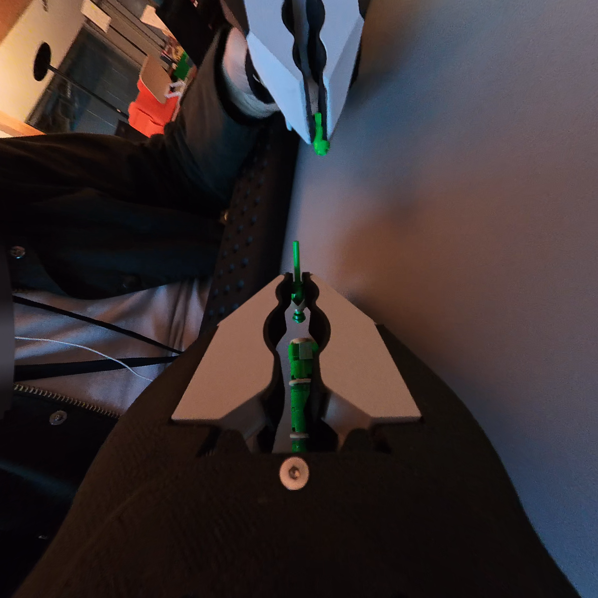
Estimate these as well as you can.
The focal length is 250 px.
> Range to the thin green rod at [296, 255] (cm)?
13.4
> Of the two, the point at [396, 351] and the green lego stem at [299, 372], which one is farther back?
green lego stem at [299, 372]
> What is the distance between the camera and the point at [410, 377] (cm)?
7.5
> how much further back is the point at [186, 335] compared to the point at [169, 415]
[cm]
25.3
